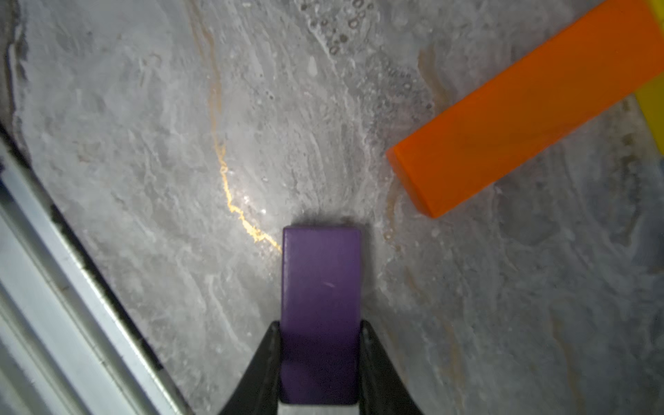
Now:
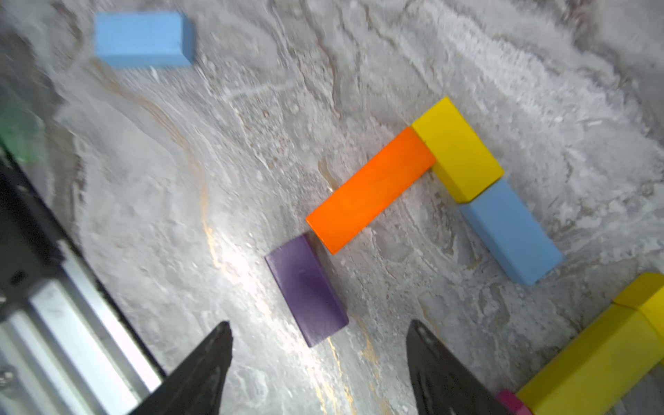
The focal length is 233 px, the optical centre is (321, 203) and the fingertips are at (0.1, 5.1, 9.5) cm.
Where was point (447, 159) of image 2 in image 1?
out of view
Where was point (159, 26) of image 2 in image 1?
out of view
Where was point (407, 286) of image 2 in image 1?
[536, 286]
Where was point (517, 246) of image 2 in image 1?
out of view
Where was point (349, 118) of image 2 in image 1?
out of view
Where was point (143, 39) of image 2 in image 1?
out of view
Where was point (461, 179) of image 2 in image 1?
out of view
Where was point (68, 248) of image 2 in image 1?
[8, 151]
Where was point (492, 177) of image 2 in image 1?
out of view
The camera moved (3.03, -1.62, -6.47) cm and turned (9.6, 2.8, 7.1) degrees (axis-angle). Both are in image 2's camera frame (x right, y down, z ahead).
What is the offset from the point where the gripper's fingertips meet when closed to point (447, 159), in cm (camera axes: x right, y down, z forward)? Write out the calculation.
Same point in image 1: out of view, so can't triangulate
Depth ≈ 15.2 cm
Right of the camera ≈ 8.3 cm
Down from the camera ≈ -2.6 cm
From the fingertips = (right, down, depth) - fingertips = (8.3, -2.6, 15.2) - (0.1, 5.1, 9.5) = (8.2, -7.7, 5.7) cm
Would the fingertips close on that exact spot? no
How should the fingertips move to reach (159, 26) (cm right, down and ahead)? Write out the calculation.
Same point in image 1: out of view, so can't triangulate
Depth ≈ 15.9 cm
Right of the camera ≈ -11.1 cm
Down from the camera ≈ -11.3 cm
From the fingertips = (right, down, depth) - fingertips = (-11.1, -11.3, 15.9) - (0.1, 5.1, 9.5) = (-11.2, -16.4, 6.4) cm
Would the fingertips close on that exact spot? no
